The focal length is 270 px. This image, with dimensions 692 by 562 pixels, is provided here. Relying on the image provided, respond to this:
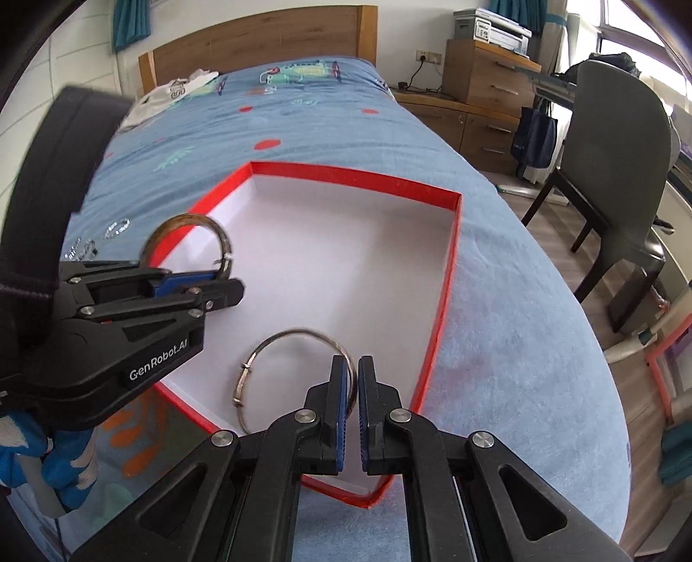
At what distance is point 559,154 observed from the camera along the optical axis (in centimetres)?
104.1

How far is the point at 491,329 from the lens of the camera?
0.159 metres

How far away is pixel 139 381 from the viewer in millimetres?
65

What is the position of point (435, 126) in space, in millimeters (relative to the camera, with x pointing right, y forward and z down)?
(462, 1210, -934)

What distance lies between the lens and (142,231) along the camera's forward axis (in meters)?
0.229

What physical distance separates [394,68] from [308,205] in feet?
5.496

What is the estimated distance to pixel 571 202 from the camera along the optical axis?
0.575 m

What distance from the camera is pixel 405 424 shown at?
2.79 inches

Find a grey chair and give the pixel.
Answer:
[618, 142]

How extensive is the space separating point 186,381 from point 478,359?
0.182 metres

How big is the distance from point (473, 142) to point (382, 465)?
1693 mm

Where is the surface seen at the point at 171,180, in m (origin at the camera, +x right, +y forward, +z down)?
(-0.266, 0.301, -0.169)

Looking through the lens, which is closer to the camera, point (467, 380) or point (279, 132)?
point (467, 380)

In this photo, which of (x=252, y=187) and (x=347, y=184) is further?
(x=252, y=187)

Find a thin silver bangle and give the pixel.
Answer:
(277, 341)

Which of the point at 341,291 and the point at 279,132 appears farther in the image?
the point at 279,132

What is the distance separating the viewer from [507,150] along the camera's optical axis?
4.193 ft

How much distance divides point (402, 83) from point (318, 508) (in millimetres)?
1812

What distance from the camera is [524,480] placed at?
1.75 inches
